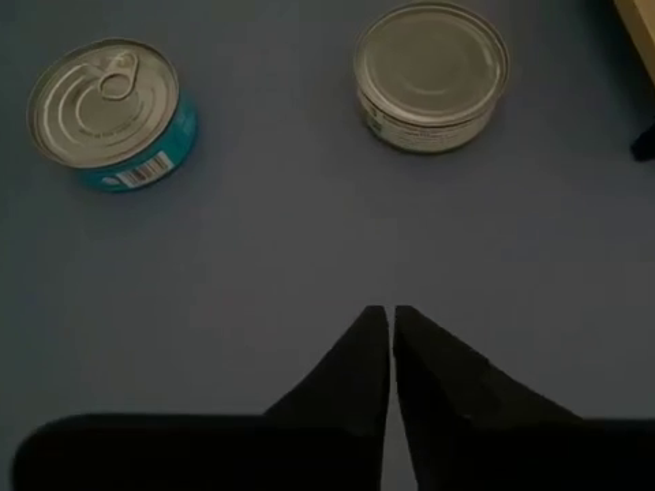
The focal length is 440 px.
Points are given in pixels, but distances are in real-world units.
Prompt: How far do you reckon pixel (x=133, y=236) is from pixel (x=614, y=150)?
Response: Roughly 286mm.

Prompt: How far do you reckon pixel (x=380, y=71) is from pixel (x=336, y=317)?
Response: Roughly 136mm.

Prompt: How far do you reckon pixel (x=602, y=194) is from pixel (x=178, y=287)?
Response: Roughly 245mm.

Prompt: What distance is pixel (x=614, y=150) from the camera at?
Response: Its depth is about 254mm.

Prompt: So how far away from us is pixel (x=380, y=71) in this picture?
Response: Roughly 243mm.

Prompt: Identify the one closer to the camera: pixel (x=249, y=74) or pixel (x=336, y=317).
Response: Pixel (x=336, y=317) is nearer the lens.

